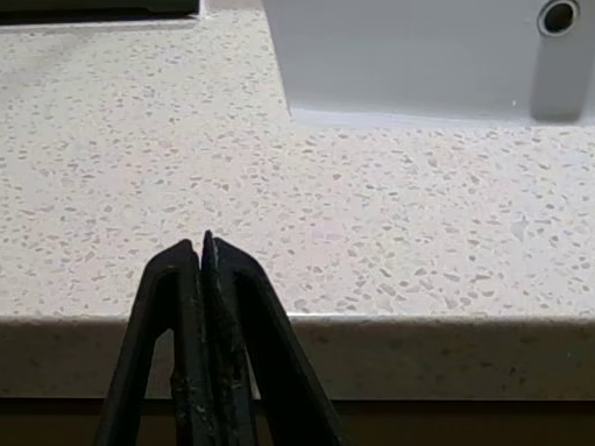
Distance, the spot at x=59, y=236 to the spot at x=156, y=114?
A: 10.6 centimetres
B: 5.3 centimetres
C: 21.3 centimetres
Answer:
A
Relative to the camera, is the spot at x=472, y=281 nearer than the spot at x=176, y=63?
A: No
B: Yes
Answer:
B
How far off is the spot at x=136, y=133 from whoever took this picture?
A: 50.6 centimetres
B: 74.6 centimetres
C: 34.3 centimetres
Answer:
C
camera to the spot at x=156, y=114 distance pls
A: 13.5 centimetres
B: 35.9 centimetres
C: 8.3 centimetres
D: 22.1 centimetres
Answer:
B
